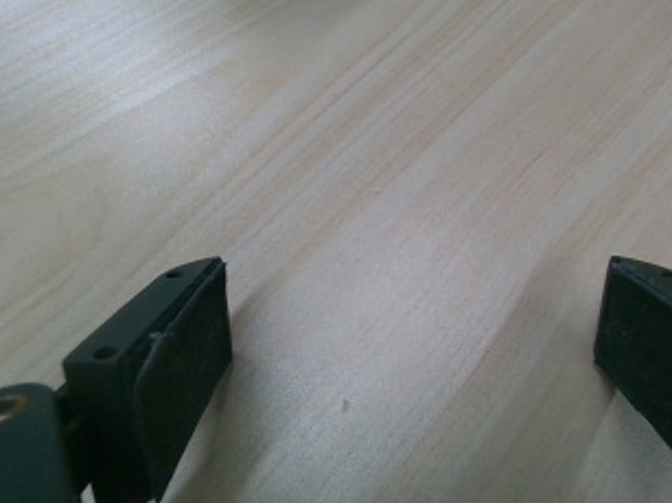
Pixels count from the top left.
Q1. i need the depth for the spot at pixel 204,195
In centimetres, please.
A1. around 12.7 centimetres

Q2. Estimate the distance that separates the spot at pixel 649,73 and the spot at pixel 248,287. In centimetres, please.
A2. around 13.7 centimetres

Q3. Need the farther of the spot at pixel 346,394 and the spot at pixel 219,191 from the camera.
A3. the spot at pixel 219,191

